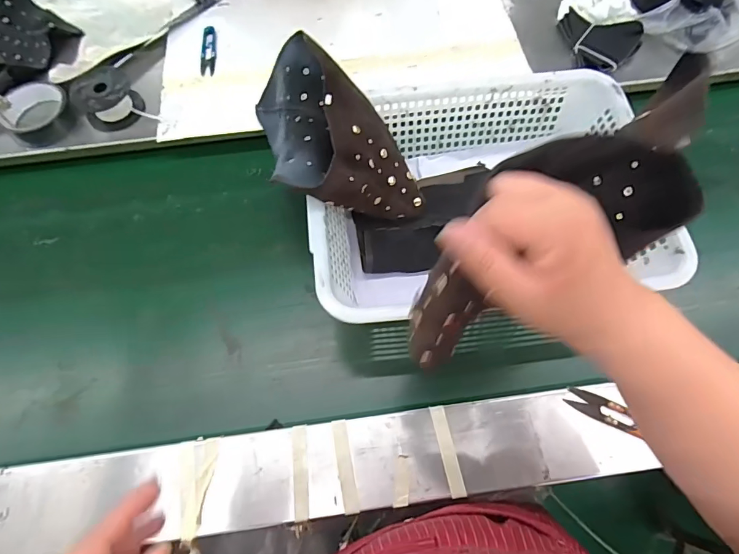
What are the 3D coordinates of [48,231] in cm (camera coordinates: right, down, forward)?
(-44.3, -6.2, 59.2)

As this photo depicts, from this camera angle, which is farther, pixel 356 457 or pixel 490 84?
pixel 490 84

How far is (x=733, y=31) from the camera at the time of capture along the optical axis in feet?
2.096

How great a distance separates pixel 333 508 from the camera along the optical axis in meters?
0.424

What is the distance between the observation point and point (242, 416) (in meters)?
0.498

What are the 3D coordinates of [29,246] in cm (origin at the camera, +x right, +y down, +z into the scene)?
(-45.9, -4.1, 58.1)

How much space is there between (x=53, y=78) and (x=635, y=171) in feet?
2.611

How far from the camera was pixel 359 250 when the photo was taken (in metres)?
0.560

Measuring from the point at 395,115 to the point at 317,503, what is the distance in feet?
1.524

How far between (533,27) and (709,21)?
0.243 m

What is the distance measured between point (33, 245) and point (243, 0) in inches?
19.86

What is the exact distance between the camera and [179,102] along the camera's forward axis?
2.086 feet

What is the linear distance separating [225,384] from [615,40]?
2.399 feet

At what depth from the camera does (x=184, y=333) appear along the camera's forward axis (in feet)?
1.773

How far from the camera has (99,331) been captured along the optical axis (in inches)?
21.36

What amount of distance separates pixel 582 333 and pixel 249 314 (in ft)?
1.372

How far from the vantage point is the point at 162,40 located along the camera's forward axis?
2.301 feet

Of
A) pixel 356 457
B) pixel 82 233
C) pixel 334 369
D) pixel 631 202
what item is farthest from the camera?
pixel 82 233

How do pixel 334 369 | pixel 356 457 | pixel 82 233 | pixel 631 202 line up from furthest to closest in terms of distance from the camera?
pixel 82 233
pixel 334 369
pixel 356 457
pixel 631 202

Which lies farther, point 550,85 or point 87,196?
point 87,196

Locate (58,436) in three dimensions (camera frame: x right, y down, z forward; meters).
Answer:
(-0.342, 0.176, 0.471)

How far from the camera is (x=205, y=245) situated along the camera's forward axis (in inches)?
23.02

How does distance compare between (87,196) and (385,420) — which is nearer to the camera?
(385,420)
